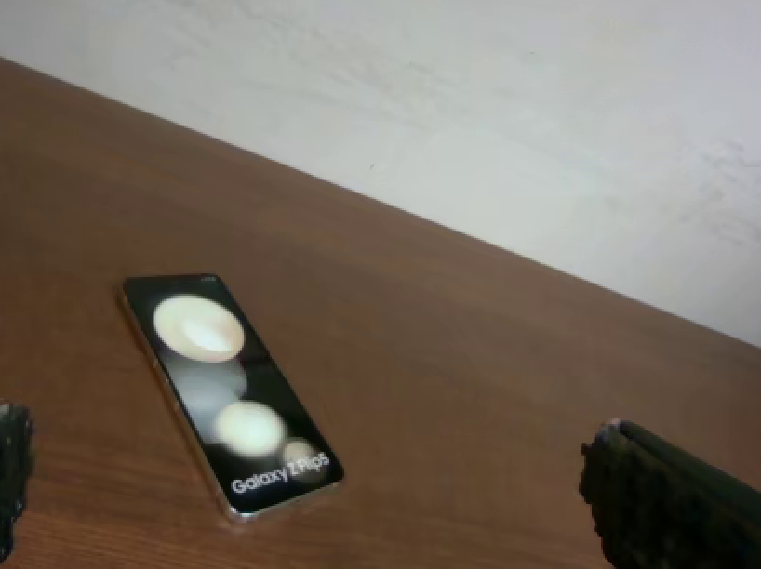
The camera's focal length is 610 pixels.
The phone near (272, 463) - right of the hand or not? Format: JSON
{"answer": false}
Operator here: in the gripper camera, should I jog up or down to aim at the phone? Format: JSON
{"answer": "down"}
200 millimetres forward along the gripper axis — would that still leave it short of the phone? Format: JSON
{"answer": false}
